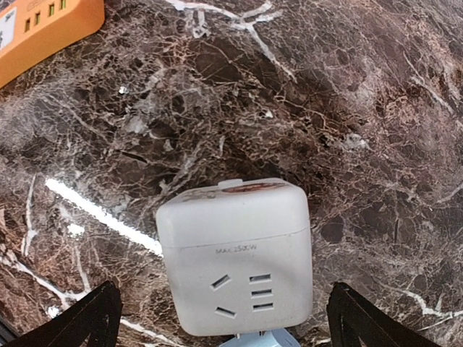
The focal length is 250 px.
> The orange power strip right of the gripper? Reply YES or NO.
NO
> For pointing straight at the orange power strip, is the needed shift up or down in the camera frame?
up
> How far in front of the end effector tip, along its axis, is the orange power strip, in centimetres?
~7 centimeters
